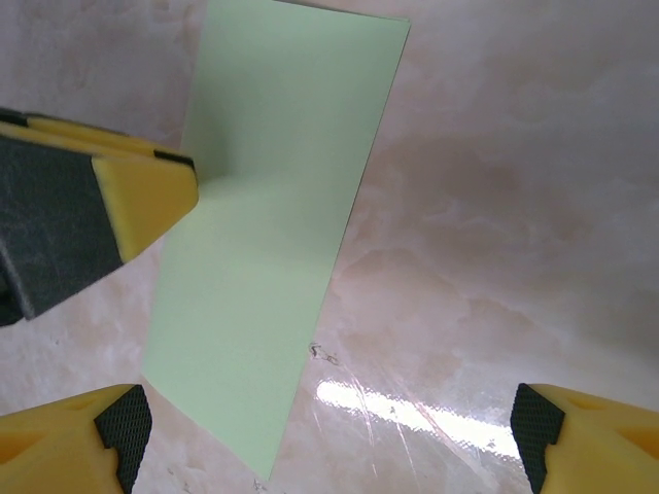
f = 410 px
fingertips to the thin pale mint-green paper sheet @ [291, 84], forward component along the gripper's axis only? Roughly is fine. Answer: The thin pale mint-green paper sheet @ [291, 84] is 11cm ahead.
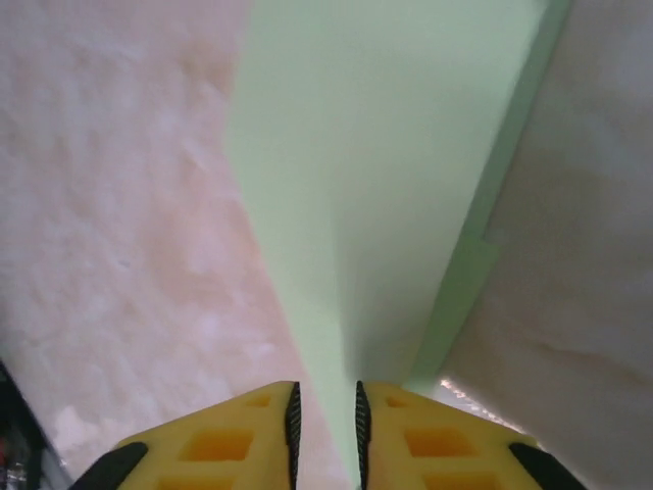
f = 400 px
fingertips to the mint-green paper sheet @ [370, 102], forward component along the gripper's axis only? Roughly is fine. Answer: The mint-green paper sheet @ [370, 102] is 5cm ahead.
